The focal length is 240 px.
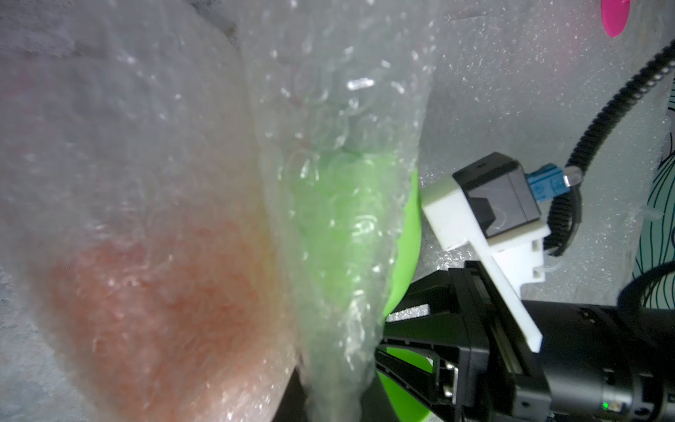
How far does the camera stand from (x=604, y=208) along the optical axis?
36.7 cm

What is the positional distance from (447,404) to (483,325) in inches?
2.02

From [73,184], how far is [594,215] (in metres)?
0.574

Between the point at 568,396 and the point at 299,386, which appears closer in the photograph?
the point at 299,386

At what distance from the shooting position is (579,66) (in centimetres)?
29.0

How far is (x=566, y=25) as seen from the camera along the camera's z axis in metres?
0.270

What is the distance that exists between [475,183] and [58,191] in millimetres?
202

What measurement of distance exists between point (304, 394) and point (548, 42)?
387 millimetres

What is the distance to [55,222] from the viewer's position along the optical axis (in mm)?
112

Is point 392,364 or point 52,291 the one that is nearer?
point 52,291

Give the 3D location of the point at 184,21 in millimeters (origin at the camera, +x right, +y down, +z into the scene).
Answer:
(-80, -97, 127)

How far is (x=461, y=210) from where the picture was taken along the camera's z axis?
0.396 feet

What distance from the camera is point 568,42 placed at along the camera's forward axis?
10.84 inches

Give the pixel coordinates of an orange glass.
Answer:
[146, 310]

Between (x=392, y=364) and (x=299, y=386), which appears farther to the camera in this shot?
(x=392, y=364)

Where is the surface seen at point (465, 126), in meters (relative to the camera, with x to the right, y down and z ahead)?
(0.130, -0.080, 0.230)

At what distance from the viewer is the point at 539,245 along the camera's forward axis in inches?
4.68

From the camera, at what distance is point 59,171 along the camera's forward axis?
0.369 ft
